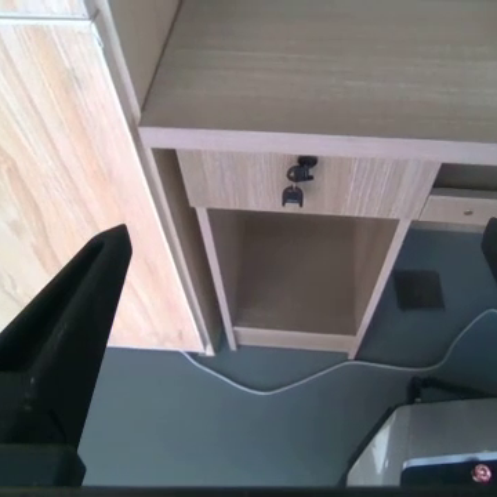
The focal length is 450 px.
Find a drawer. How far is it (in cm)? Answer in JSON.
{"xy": [359, 187], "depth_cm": 54.4}
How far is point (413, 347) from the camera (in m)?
1.10
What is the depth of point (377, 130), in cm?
46.4
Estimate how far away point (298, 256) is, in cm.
110.1
